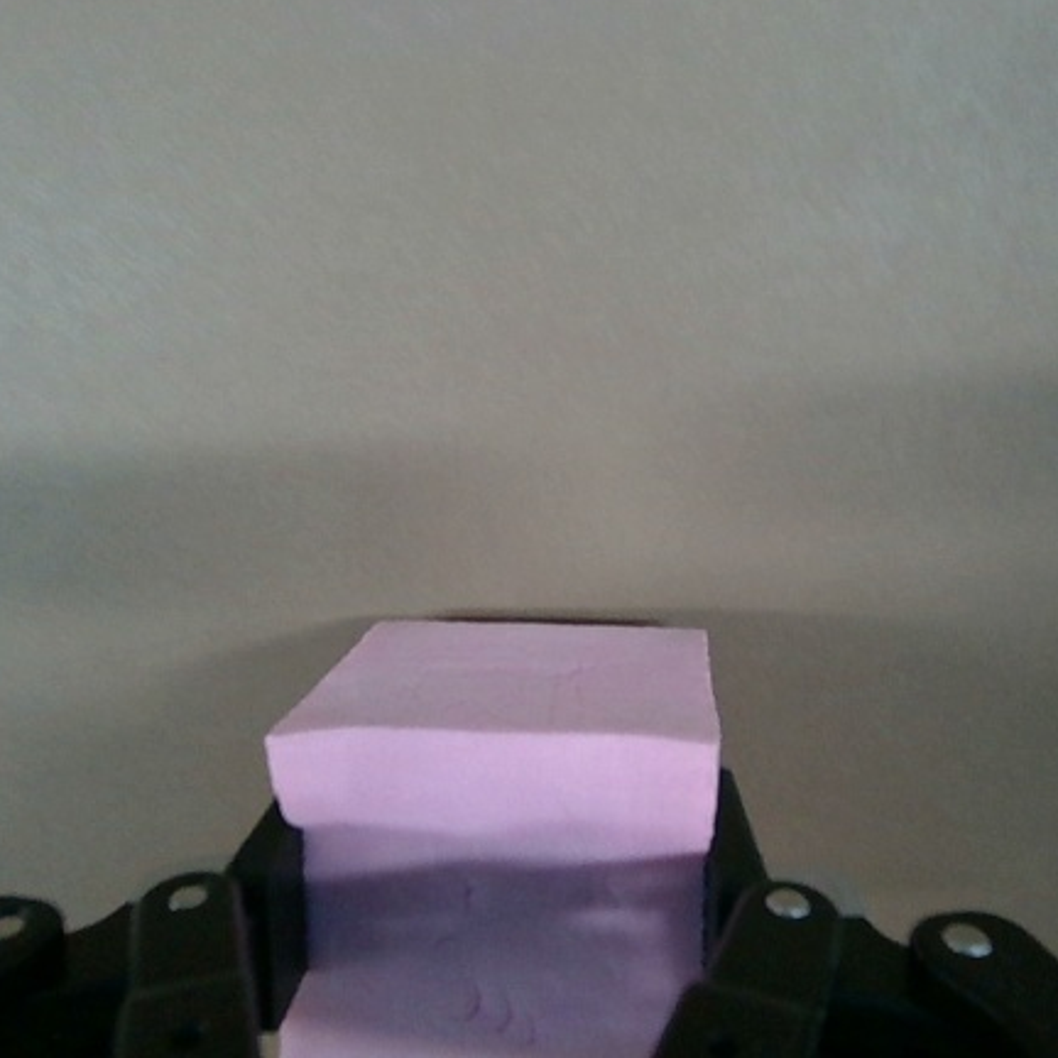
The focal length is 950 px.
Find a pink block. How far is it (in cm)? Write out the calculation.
Position in the image: (498, 789)
Edges: (307, 840), (709, 840)
Span in the image = 709 - 307 = 402 px
Real span ≈ 5.4 cm
Depth = focal length × real span / span in the image = 950 × 5.4 / 402 = 12.8 cm
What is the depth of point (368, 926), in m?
0.13
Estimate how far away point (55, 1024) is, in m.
0.10
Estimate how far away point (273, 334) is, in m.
0.19
